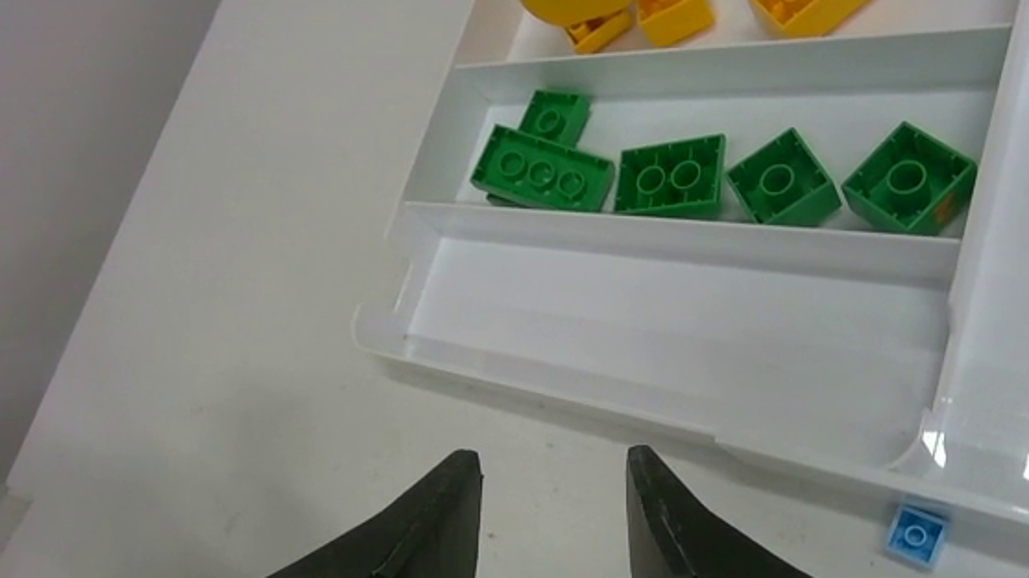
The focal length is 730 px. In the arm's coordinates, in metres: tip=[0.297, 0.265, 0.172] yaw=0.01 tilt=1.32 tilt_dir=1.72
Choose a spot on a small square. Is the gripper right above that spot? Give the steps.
Small square: pixel (917, 530)
Spot straight below the gripper: (761, 558)
Offset right in the image ≈ 0.054 m
Offset up in the image ≈ 0.003 m
Image right, in the arm's axes = (cos(yaw), sin(yaw)) = (cos(0.01), sin(0.01)) = (1.000, 0.010)
Image up, in the arm's axes = (-sin(yaw), cos(yaw)) = (-0.010, 1.000)
Move = offset right × image right + offset up × image up = 0.054 × (1.000, 0.010) + 0.003 × (-0.010, 1.000) = (0.054, 0.004) m
New position = tip + move = (0.297, 0.265) + (0.054, 0.004) = (0.351, 0.269) m
Distance to move = √(0.054² + 0.004²) = 0.054 m
Lined up (within 0.02 m)? 0.054 ≥ 0.02, so no
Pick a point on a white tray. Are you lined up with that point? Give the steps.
White tray: pixel (786, 346)
Spot straight below the gripper: (761, 558)
Offset right in the image ≈ 0.021 m
Offset up in the image ≈ 0.078 m
Image right, in the arm's axes = (cos(yaw), sin(yaw)) = (cos(0.01), sin(0.01)) = (1.000, 0.010)
Image up, in the arm's axes = (-sin(yaw), cos(yaw)) = (-0.010, 1.000)
Move = offset right × image right + offset up × image up = 0.021 × (1.000, 0.010) + 0.078 × (-0.010, 1.000) = (0.020, 0.078) m
New position = tip + move = (0.297, 0.265) + (0.020, 0.078) = (0.317, 0.343) m
Distance to move = √(0.020² + 0.078²) = 0.081 m
Lined up (within 0.02 m)? 0.081 ≥ 0.02, so no
